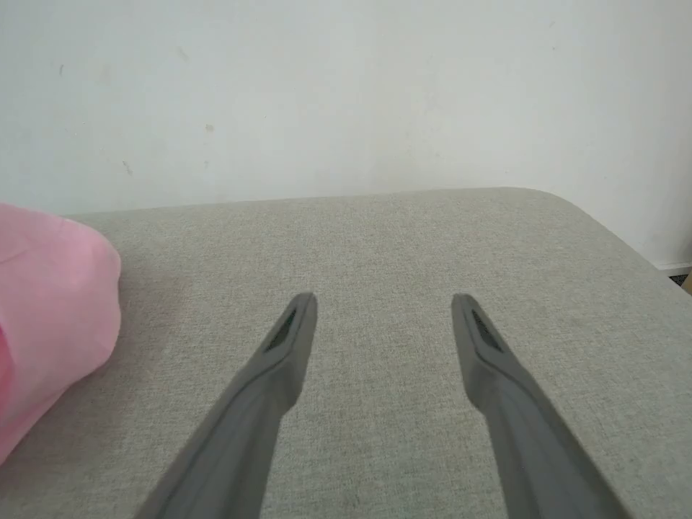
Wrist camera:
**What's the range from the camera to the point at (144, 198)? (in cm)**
Around 56 cm

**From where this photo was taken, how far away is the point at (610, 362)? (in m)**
Around 0.19 m

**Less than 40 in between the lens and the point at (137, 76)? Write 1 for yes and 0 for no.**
1

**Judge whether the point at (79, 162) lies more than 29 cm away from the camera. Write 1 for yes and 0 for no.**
1

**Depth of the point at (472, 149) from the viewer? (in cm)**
Around 51 cm

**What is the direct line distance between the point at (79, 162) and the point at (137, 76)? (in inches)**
Around 6 in

